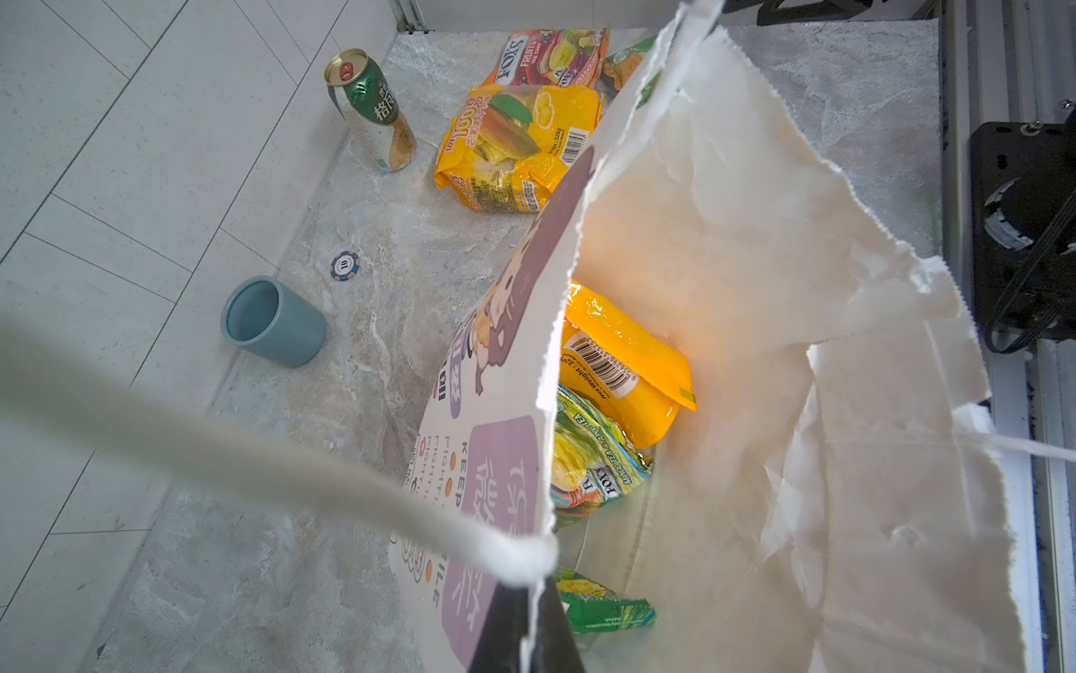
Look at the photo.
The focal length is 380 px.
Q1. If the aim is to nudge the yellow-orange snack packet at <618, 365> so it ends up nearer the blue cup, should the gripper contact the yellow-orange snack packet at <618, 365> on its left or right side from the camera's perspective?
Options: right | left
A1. right

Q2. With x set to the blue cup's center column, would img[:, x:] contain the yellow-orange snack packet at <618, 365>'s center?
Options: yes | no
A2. yes

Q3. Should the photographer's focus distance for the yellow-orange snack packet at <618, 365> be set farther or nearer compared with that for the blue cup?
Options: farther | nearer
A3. nearer

